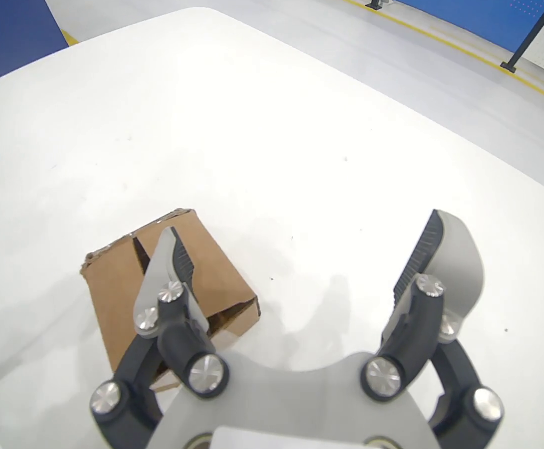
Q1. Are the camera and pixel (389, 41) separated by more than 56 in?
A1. yes

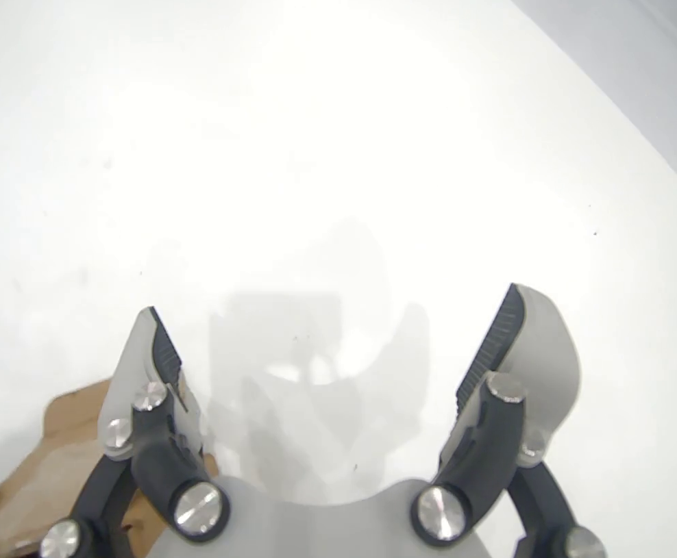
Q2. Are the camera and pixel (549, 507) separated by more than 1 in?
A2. yes

